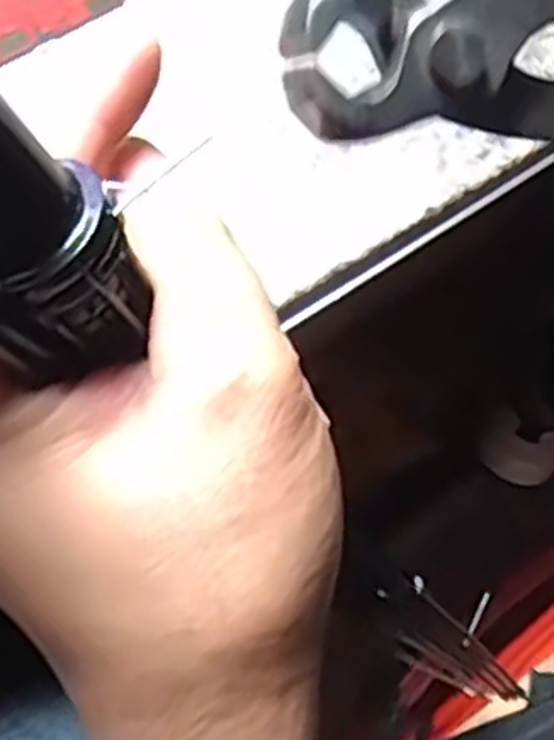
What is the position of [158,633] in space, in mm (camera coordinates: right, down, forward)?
(-17, 39, 158)

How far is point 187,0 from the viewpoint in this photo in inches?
15.16

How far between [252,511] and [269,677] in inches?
1.15

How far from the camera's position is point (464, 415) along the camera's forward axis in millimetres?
956

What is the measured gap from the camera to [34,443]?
0.155 metres

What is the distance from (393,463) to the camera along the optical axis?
98.7 cm

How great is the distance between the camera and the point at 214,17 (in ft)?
1.261

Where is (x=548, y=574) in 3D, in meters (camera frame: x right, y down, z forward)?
(0.272, 0.201, 0.964)

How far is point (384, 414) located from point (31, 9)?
26.01 inches

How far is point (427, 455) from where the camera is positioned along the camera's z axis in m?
0.979

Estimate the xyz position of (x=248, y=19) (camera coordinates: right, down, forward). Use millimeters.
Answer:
(-12, -146, 384)

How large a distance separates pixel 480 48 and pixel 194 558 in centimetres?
9.2

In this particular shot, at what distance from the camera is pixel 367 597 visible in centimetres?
101.0

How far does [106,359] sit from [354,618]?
894 millimetres

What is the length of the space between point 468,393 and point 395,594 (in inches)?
8.53

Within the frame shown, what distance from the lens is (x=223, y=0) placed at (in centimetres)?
38.5

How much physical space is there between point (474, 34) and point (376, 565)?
0.903 m

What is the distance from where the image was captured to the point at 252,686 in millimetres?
164
